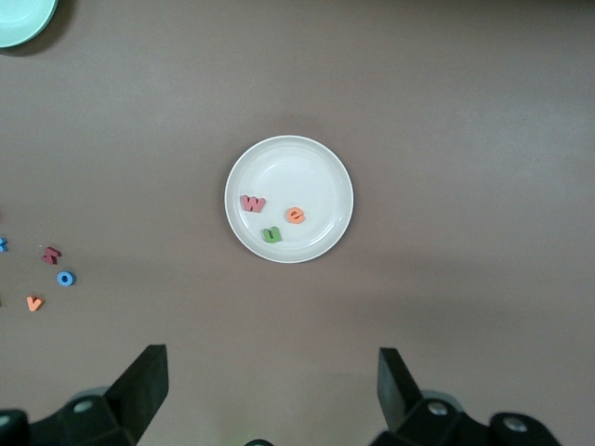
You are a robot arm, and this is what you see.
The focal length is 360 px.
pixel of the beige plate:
[307, 171]
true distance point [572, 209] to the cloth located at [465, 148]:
not visible
